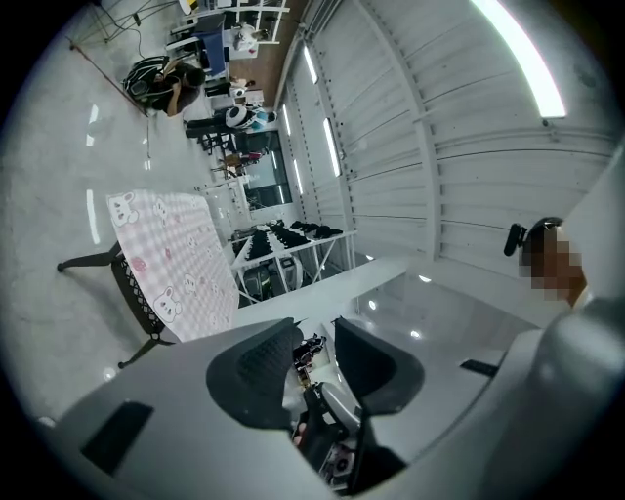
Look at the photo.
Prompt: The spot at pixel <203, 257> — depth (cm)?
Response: Roughly 58 cm.

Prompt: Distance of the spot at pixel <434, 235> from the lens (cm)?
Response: That's 155 cm.

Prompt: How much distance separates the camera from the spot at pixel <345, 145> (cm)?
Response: Maybe 269 cm.

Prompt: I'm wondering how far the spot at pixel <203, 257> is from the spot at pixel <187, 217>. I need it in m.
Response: About 0.19 m.

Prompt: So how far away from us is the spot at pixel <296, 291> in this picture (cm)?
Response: I'd say 154 cm.

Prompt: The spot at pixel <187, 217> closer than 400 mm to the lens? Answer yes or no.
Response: no

